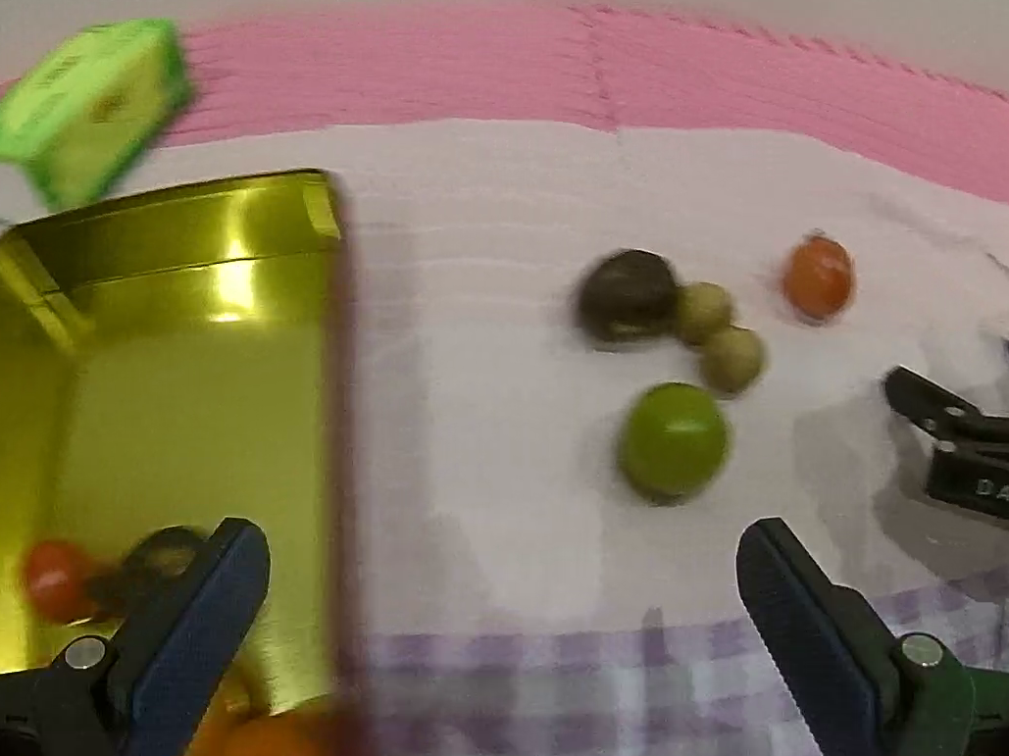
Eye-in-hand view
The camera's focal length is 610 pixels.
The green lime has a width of 4 centimetres.
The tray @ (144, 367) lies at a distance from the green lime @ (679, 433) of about 21 centimetres.
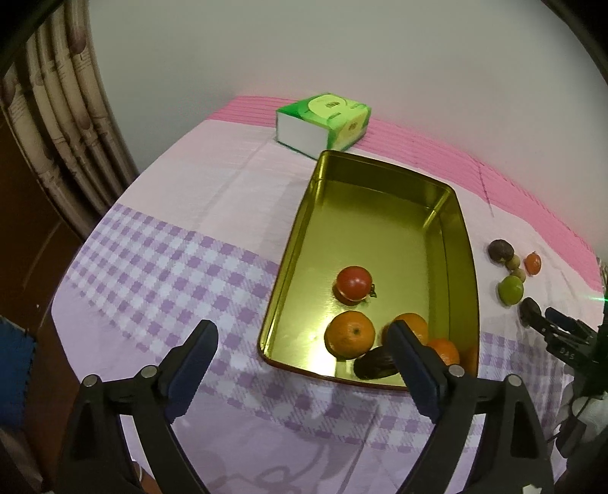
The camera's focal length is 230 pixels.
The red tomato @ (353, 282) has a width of 3 centimetres.
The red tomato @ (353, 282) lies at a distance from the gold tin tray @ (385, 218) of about 11 centimetres.
